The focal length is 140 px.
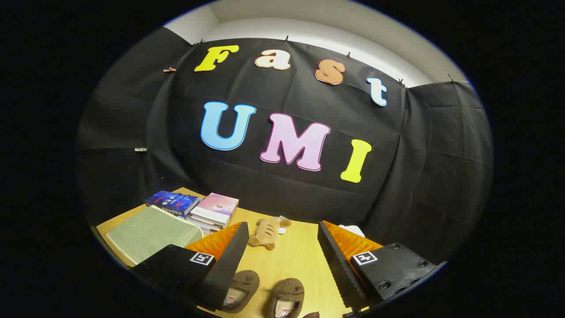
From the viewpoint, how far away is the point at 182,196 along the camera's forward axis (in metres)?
0.61

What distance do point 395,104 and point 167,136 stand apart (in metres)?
1.77

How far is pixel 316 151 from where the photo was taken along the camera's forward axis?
838 mm

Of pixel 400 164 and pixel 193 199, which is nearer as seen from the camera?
pixel 193 199

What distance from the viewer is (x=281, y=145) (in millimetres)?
821

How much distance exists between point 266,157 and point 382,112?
2.939 feet

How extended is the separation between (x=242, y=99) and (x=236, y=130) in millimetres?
225

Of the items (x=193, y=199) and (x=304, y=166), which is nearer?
(x=193, y=199)

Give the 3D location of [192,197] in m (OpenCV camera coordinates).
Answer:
(-0.493, 0.194, 0.622)

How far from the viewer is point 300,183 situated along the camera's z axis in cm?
85.9

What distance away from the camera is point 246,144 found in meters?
0.81

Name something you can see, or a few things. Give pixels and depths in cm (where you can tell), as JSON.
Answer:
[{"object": "wooden table", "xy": [300, 256], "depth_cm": 47.7}, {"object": "flat grey-green woven mat", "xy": [148, 232]}, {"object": "blue book", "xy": [174, 202], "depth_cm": 52.8}, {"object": "tan plush toy", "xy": [267, 233], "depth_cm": 52.6}]

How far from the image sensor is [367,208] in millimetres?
926

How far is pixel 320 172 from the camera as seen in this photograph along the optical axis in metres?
0.86

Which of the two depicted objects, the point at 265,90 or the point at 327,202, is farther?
the point at 327,202

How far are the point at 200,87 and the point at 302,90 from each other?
0.70 metres

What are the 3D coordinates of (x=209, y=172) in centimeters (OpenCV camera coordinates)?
(-49.8, 5.7, 83.2)

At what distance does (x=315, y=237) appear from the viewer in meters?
0.64
